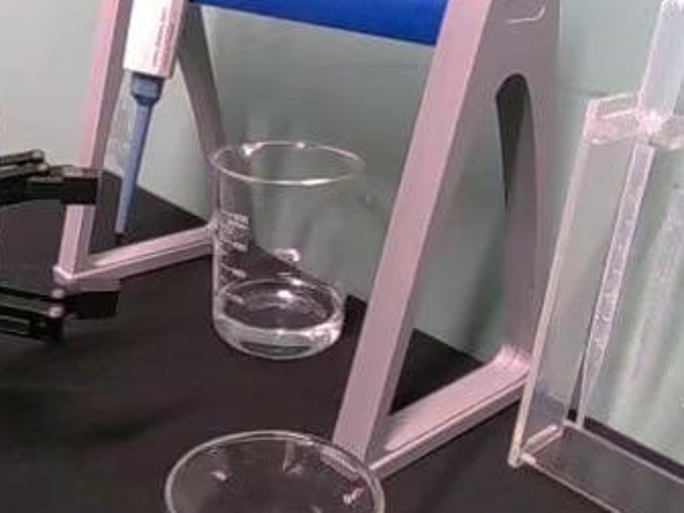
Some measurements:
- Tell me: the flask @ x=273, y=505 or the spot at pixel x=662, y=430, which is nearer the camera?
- the flask @ x=273, y=505
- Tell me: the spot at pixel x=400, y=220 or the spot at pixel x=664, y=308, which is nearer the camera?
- the spot at pixel x=400, y=220
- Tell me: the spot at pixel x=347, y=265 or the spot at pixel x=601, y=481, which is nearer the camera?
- the spot at pixel x=601, y=481
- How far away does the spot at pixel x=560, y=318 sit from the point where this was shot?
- about 0.395m
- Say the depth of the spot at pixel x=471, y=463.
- about 0.419m
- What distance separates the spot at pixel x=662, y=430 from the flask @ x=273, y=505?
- about 0.317m
